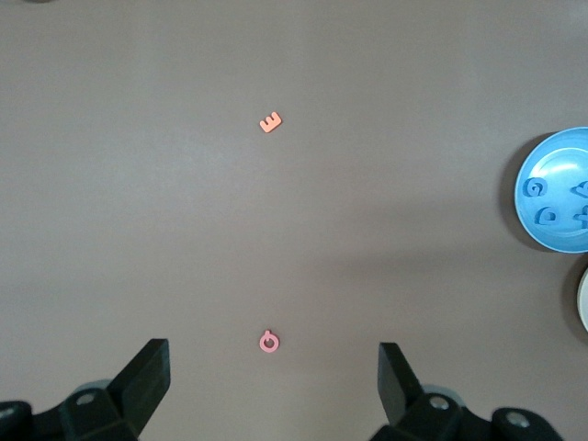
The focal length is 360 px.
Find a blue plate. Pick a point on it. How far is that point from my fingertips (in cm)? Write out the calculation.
Where the fingertips would meet: pixel (274, 359), depth ≈ 16.4 cm
Blue plate: pixel (552, 181), depth ≈ 57.7 cm
Forward = object depth - fingertip depth = 57.7 - 16.4 = 41.3 cm
Right of the fingertips ≈ 42.8 cm
Down from the fingertips ≈ -13.3 cm
Total distance = sqrt(forward^2 + right^2 + down^2) = sqrt(41.3^2 + 42.8^2 + (-13.3)^2) = 60.9 cm
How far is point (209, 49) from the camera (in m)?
0.57
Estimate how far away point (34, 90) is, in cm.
57.7
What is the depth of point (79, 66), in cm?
57.2
